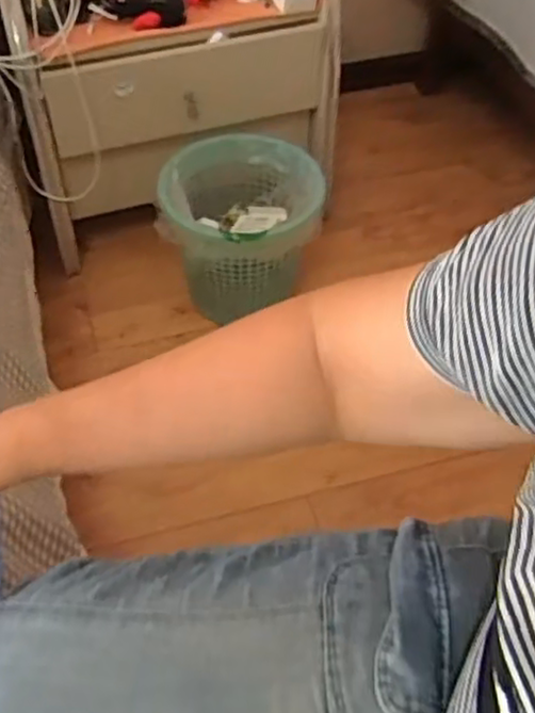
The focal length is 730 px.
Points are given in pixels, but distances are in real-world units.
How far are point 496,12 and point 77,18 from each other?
0.68 m

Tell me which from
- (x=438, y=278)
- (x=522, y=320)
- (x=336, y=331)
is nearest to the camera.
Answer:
(x=522, y=320)

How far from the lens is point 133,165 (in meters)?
1.17

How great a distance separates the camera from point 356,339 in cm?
41.3

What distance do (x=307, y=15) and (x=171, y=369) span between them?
0.86m

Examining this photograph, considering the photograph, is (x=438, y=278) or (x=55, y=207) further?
(x=55, y=207)

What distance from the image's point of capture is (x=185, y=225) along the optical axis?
3.435 feet

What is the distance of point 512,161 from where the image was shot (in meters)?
1.51

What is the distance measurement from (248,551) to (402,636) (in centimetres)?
11.1

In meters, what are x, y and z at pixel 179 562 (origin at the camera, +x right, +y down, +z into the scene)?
(-0.058, 0.130, 0.490)

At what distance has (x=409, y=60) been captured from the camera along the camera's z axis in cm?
166.3

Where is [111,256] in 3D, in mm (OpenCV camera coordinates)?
(-285, -186, 1302)

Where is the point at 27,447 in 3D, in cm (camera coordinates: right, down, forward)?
(-13.9, 5.0, 42.0)

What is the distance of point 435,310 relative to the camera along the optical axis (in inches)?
13.88

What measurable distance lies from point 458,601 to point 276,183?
861mm

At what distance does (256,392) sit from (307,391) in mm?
30

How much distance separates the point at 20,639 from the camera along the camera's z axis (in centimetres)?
42.4

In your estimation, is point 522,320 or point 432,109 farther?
point 432,109

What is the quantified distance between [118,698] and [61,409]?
0.16 meters

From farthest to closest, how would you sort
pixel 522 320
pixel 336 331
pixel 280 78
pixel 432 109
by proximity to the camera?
pixel 432 109 → pixel 280 78 → pixel 336 331 → pixel 522 320

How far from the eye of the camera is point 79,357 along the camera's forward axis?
1.16m

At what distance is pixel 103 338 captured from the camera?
119.2cm
